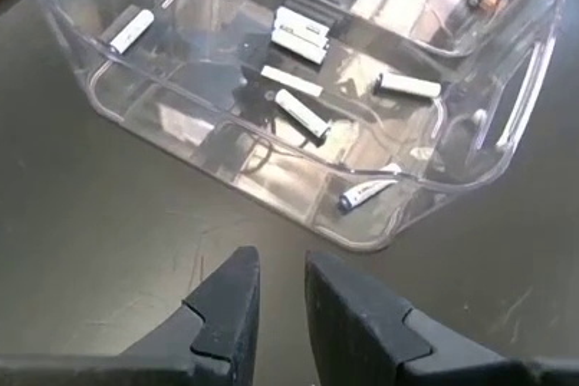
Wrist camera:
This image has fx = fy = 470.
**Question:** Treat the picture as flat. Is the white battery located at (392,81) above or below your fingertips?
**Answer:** above

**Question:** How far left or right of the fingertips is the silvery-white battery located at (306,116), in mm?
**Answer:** 34 millimetres right

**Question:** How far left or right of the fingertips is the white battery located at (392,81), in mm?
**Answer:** 97 millimetres right

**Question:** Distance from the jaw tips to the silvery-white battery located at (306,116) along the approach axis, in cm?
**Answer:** 21.2 centimetres

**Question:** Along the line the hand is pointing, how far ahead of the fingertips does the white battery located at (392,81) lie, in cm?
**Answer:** 23.4 centimetres

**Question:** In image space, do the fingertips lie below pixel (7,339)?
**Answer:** no

